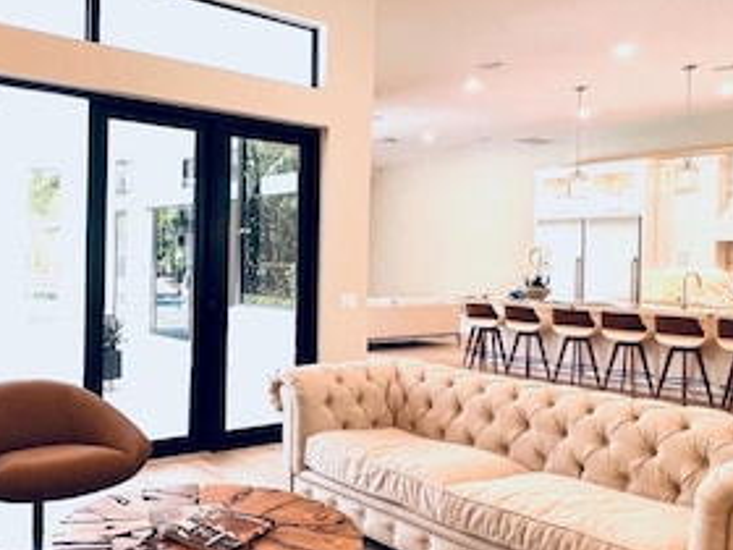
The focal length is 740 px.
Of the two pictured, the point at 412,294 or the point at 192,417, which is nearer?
the point at 192,417

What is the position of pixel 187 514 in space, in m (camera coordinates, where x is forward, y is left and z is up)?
(2.53, 0.64, -0.84)

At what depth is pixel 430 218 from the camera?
14785 millimetres

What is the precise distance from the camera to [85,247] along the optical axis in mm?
4475

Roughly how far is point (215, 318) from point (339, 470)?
197 cm

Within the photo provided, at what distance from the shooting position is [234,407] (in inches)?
214

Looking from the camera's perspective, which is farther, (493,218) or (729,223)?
(493,218)

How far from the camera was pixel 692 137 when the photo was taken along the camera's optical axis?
11.6 metres

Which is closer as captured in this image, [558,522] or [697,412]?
[558,522]

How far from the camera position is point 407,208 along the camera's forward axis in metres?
15.2

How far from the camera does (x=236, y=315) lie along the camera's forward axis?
5.38m

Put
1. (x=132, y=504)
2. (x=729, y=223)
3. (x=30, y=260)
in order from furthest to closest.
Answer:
(x=729, y=223)
(x=30, y=260)
(x=132, y=504)

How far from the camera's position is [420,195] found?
15.0 metres

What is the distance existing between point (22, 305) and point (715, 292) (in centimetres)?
944

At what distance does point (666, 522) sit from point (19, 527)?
2.92 metres

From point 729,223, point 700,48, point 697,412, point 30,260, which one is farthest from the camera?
point 729,223

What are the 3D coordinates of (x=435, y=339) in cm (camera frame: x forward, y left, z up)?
(1271, -105, -107)

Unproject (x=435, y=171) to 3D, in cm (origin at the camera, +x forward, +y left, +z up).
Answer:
(1470, -122, 201)

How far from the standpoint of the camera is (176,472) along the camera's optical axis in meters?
4.63

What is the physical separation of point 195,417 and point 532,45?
5.21 metres

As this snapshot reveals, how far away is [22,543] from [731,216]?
10189mm

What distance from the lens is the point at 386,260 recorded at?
15523 mm

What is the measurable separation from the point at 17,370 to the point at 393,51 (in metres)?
5.28
